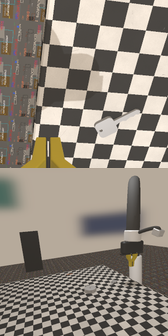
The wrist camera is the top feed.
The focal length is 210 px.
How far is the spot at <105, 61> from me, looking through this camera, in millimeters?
Somewhere near 227 mm.
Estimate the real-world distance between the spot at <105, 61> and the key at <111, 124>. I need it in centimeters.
About 7.9 cm apart.
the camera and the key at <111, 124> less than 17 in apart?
Yes
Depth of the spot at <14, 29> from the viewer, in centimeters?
About 93.0 cm from the camera.
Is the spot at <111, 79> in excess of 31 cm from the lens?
No
